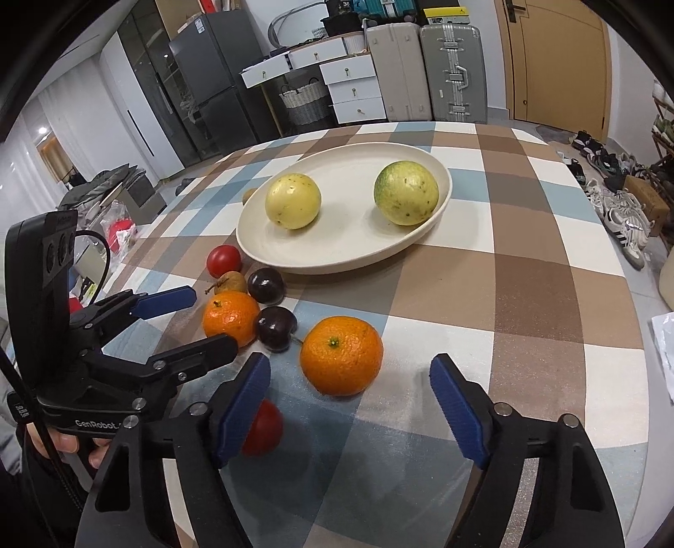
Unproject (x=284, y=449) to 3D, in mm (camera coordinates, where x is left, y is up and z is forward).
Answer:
(35, -85, 119)

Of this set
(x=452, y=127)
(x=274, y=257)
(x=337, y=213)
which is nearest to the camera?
(x=274, y=257)

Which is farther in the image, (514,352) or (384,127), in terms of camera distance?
(384,127)

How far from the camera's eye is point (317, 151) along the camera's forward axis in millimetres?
356

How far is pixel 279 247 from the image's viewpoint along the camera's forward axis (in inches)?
8.54

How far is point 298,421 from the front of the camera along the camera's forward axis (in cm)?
12.8

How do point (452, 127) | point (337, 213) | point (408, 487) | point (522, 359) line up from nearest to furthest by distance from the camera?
point (408, 487), point (522, 359), point (337, 213), point (452, 127)

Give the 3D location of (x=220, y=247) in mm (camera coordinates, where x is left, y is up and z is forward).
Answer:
(113, 39, 205)

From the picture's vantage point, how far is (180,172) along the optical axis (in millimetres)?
2489

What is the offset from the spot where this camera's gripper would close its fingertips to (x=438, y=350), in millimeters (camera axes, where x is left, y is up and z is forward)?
(-48, 4, 5)

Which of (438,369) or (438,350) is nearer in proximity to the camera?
(438,369)

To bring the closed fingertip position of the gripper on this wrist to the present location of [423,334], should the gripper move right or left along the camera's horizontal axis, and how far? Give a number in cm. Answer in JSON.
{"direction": "right", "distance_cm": 4.1}

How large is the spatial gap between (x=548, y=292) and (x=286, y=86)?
2402 mm

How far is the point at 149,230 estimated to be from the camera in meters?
0.390

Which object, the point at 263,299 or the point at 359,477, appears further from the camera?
the point at 263,299

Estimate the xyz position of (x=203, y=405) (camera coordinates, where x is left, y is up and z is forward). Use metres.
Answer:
(0.048, -0.037, 0.069)

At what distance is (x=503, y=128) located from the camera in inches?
11.70

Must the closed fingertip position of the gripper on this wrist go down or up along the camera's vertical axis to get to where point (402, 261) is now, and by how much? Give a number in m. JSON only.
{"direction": "up", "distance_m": 0.058}

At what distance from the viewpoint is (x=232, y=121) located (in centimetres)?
168.1

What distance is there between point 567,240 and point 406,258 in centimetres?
14.1

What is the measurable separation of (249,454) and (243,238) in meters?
0.168

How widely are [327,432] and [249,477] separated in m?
0.056

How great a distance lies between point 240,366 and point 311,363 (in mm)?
73

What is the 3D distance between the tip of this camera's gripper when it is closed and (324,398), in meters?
0.026

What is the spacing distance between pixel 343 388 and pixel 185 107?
9.479 feet

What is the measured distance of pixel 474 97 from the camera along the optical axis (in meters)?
1.038

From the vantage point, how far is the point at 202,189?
1.354ft
